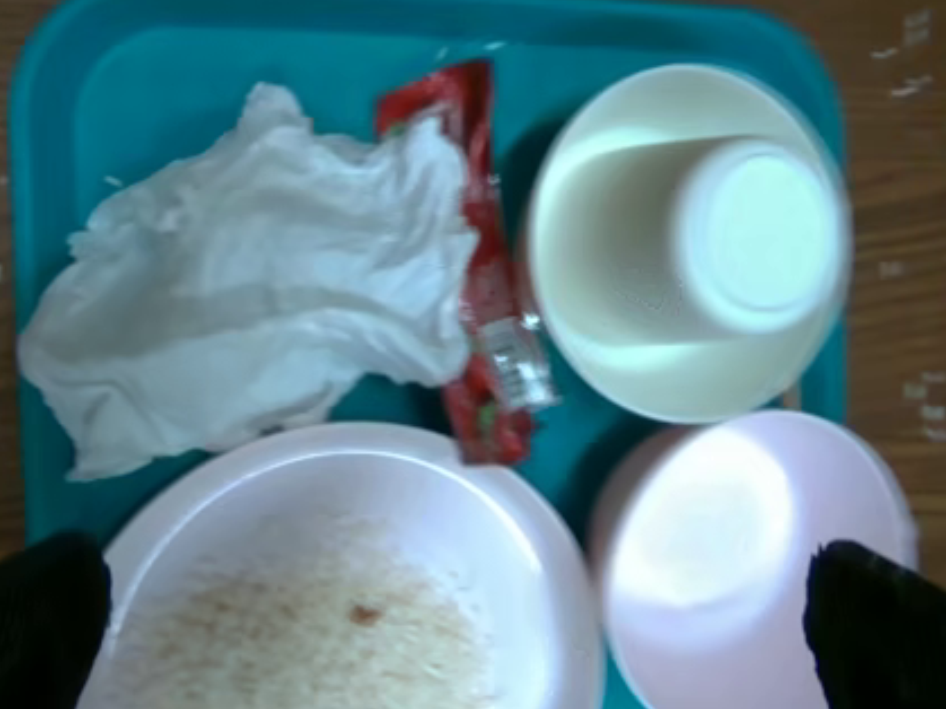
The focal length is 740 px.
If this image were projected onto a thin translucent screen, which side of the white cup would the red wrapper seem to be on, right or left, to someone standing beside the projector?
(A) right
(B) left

B

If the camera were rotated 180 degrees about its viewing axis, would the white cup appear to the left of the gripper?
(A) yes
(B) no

A

